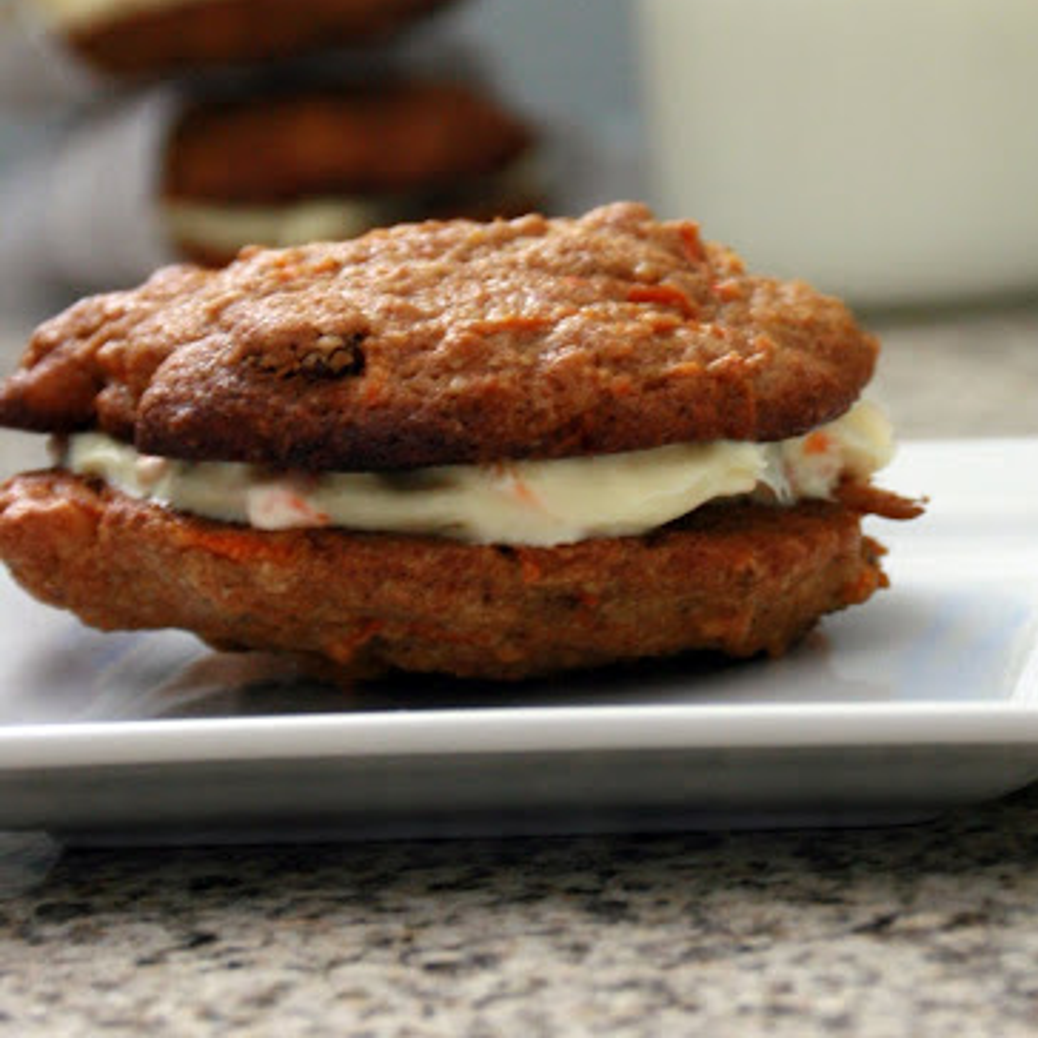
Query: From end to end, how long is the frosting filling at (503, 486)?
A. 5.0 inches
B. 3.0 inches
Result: B. 3.0 inches
